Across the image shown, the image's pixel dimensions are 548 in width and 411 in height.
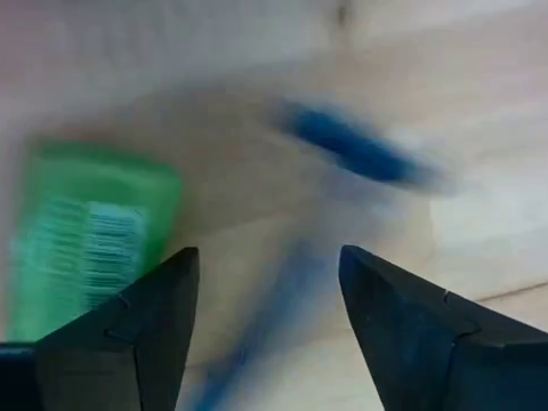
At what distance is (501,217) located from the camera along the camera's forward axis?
13.0cm

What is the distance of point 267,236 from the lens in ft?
0.378

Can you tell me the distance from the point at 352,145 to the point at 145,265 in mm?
68

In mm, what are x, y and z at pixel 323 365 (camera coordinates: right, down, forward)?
(17, 56, 131)

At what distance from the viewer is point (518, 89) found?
0.390 ft

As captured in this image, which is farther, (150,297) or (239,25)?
(239,25)

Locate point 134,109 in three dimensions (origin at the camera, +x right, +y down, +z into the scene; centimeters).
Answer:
(-3.8, -2.6, 9.8)

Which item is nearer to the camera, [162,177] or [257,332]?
[162,177]

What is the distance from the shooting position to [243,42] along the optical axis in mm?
100

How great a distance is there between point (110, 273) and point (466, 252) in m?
0.113

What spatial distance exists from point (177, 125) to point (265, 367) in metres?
0.085

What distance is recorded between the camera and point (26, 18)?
0.289 ft

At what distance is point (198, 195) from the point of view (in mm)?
108

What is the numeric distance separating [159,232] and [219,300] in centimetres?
3.5

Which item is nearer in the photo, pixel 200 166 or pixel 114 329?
pixel 114 329

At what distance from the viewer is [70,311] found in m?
0.090

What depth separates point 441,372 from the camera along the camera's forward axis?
0.216ft
